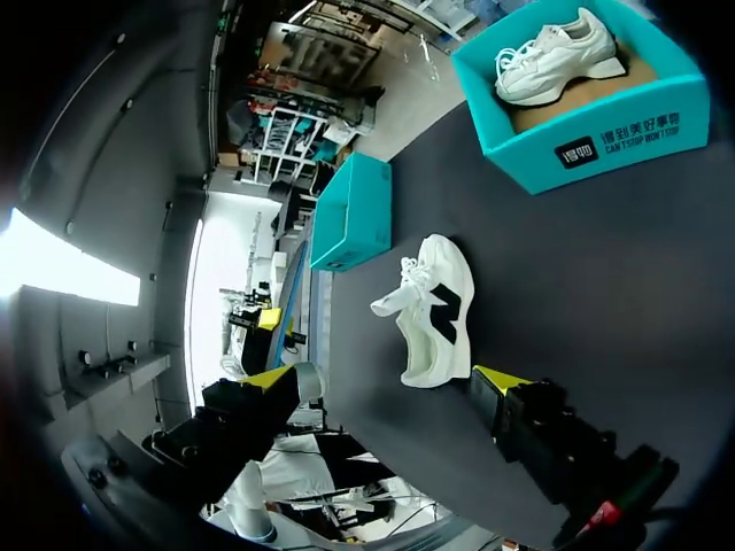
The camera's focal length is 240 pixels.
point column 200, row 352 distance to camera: 345 centimetres
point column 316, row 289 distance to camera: 136 centimetres
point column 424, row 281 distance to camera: 42 centimetres
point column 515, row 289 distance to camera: 35 centimetres
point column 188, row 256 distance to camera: 351 centimetres
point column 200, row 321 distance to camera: 353 centimetres
